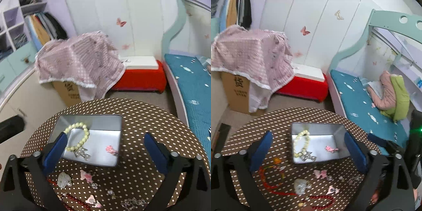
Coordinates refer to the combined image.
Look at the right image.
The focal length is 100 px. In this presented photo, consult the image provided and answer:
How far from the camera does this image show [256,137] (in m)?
0.22

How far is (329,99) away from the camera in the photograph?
5.221 ft

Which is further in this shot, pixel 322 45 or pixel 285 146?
pixel 322 45

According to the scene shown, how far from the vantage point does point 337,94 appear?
1.10 m

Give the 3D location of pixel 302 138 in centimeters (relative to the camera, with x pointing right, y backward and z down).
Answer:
(-3.7, -26.1, 9.0)

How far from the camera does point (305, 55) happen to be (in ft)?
4.12

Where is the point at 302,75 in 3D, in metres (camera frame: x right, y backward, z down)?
(-0.161, -1.149, -0.367)

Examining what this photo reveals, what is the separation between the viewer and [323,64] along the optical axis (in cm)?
138.8

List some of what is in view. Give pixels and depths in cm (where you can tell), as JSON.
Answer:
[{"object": "pink hair clip", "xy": [331, 148], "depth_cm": 27.1}, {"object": "dotted table", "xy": [278, 118], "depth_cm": 28.8}, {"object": "red bead necklace", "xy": [321, 202]}, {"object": "pink cloth", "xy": [251, 53], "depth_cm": 50.2}, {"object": "jade pendant", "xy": [301, 186], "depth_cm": 17.0}, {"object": "grey metal tray", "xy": [339, 129], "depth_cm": 27.6}]

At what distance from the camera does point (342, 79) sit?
1310mm

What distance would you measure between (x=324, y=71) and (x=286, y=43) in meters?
0.74

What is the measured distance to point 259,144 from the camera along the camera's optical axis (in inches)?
3.06

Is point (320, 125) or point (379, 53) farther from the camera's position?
point (379, 53)

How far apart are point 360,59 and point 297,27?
103.6 centimetres

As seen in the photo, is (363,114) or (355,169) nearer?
(355,169)

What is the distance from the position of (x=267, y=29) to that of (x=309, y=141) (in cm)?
136.7

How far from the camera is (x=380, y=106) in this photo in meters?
1.08

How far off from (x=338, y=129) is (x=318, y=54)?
1.26 metres
